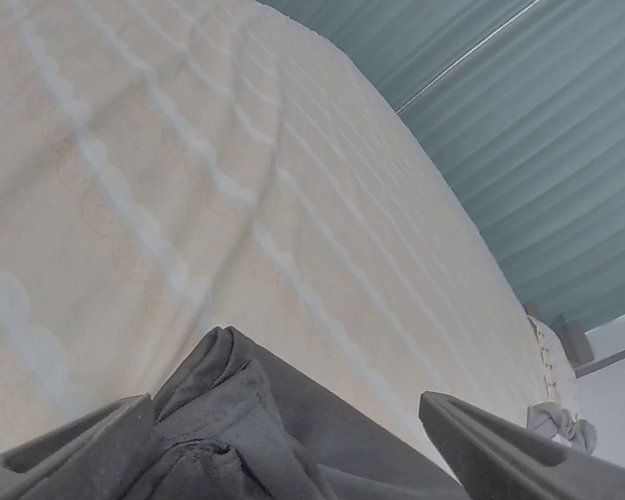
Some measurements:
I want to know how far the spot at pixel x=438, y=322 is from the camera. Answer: Looks like 0.365 m.
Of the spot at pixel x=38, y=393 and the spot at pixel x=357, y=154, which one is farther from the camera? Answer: the spot at pixel x=357, y=154
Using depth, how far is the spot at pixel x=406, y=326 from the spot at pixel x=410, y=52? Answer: Straight line: 1.528 m.
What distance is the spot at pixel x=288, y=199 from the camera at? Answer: It's roughly 0.250 m from the lens.
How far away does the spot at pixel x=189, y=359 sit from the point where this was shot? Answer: 0.122 m.
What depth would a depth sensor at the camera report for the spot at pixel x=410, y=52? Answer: About 1.292 m from the camera.
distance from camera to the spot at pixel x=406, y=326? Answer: Estimated at 0.296 m.
